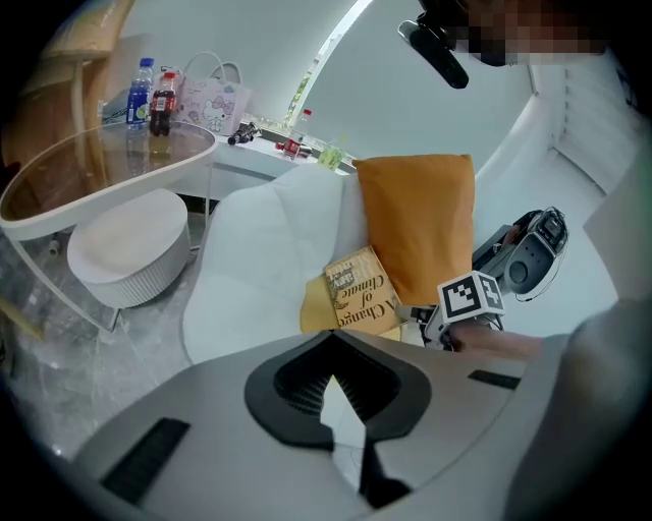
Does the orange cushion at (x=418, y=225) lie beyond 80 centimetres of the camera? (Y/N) N.
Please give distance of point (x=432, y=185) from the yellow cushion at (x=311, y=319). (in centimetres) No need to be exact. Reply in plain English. Point (x=432, y=185) and the yellow cushion at (x=311, y=319) are 47 centimetres apart.
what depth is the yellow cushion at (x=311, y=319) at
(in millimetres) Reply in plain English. The distance from the camera to the yellow cushion at (x=311, y=319) is 353 millimetres.
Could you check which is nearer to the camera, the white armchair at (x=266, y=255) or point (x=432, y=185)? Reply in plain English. Of point (x=432, y=185) and the white armchair at (x=266, y=255), the one nearer the lens is the white armchair at (x=266, y=255).
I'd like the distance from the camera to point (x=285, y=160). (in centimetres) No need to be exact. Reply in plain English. Along the camera's viewing axis, point (x=285, y=160) is 60 centimetres out.
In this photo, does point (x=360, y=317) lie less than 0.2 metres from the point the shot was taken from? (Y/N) N.
